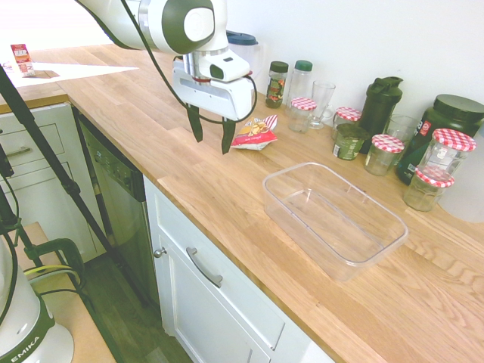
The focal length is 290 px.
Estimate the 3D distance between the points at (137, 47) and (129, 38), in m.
0.020
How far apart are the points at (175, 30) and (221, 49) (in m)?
0.129
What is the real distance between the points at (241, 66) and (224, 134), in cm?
15.0
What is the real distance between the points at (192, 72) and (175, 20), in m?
0.140
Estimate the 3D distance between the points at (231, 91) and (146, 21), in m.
0.176
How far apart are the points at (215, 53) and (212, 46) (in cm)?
1.3
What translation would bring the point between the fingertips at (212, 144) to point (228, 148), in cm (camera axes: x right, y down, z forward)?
3.7, 1.3, -3.2
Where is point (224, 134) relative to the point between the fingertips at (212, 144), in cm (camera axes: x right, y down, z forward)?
3.0, -1.4, -6.0
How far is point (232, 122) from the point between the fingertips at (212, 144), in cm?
9.8
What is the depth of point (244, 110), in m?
0.564
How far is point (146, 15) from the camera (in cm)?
42.6
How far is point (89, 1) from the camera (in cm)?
41.8
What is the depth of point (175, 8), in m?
0.411
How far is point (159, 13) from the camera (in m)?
0.416
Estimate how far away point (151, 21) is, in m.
0.426
